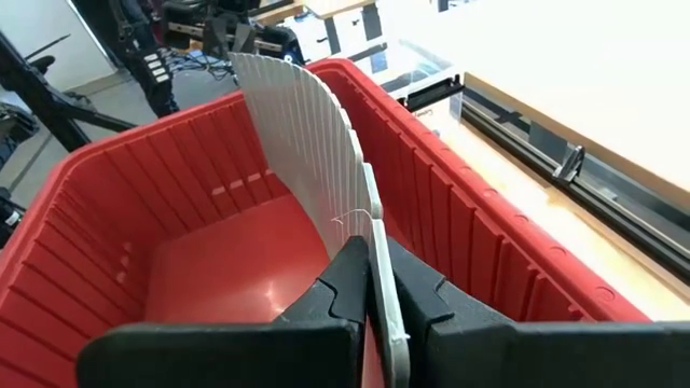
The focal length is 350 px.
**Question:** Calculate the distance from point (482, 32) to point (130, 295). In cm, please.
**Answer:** 95

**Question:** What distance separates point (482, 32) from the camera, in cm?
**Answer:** 89

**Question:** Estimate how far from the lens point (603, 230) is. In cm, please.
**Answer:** 44

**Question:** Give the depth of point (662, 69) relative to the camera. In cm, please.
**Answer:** 59

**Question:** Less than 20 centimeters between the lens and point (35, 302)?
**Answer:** no

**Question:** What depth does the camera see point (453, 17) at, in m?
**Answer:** 1.04

